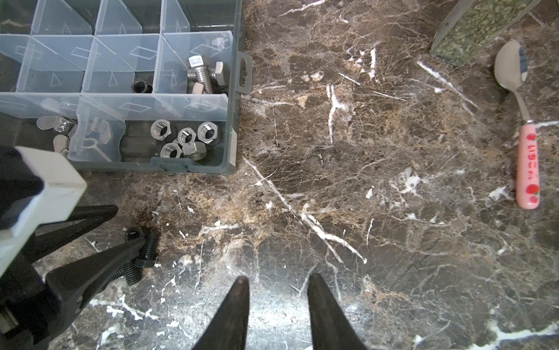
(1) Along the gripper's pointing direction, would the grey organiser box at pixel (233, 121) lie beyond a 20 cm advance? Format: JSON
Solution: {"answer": false}
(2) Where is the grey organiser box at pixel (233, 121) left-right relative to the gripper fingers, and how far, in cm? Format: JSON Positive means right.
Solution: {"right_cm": -4.4}
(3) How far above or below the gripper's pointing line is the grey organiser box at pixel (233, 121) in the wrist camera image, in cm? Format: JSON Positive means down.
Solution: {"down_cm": -4.2}
